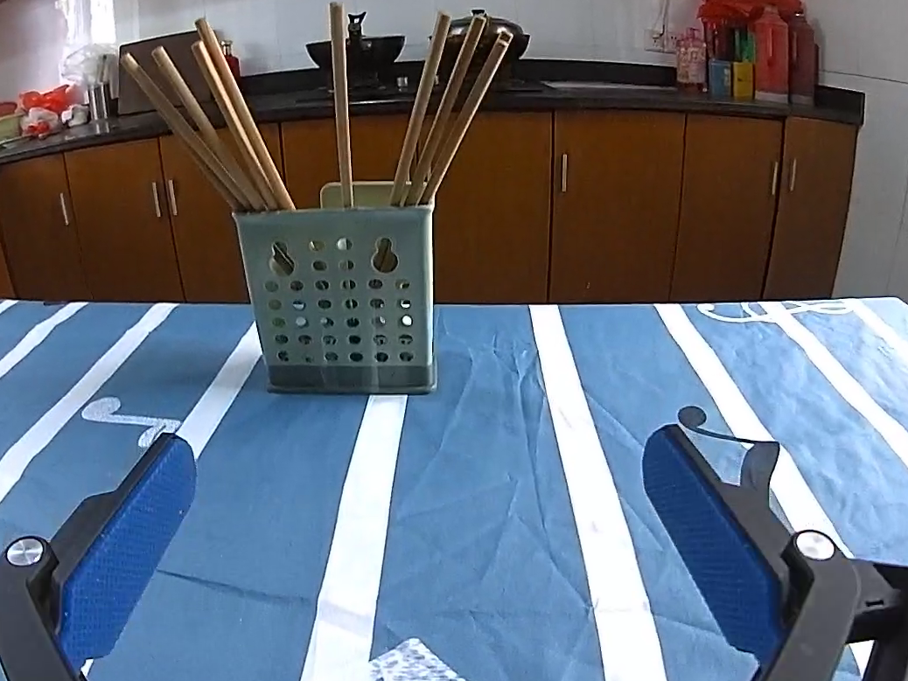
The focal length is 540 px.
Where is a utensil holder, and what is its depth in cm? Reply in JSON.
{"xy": [336, 281], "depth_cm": 36.6}
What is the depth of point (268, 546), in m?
0.262
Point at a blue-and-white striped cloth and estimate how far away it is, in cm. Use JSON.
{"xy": [433, 616], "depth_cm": 22.2}
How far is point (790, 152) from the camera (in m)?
1.443
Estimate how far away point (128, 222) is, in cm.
155.0
